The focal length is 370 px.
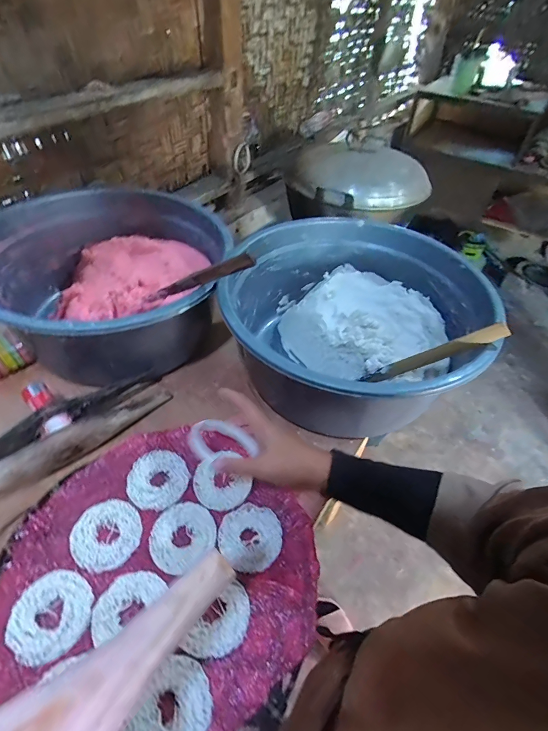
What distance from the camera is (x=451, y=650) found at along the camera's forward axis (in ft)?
0.795

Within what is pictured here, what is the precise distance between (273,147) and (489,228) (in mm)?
1507

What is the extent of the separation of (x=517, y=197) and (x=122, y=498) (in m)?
2.586

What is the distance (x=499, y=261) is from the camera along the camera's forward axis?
2.456m

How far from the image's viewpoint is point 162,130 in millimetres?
1079

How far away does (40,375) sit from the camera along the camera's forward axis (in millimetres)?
639

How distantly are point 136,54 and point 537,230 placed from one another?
223.6cm

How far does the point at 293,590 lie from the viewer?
16.76 inches

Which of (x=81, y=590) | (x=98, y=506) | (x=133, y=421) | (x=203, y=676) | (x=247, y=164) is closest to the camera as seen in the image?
(x=203, y=676)

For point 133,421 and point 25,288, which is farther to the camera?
point 25,288

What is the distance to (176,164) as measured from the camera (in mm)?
1180

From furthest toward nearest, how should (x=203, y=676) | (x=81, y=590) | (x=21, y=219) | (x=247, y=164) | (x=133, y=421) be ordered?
(x=247, y=164)
(x=21, y=219)
(x=133, y=421)
(x=81, y=590)
(x=203, y=676)

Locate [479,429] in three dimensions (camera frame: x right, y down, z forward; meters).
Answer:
(0.935, 0.292, 1.687)

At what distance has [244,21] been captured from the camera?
1156 millimetres

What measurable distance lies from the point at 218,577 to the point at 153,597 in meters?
0.245

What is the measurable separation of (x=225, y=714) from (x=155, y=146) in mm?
1260

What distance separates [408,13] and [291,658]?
9.522ft

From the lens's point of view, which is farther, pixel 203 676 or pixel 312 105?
pixel 312 105

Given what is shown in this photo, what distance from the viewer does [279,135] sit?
1559mm

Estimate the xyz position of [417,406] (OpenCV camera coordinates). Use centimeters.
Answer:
(21.2, 6.1, 54.9)

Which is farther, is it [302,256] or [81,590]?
[302,256]

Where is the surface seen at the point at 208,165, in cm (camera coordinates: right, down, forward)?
(-23.1, -70.3, 130.4)

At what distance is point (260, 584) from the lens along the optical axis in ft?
1.413
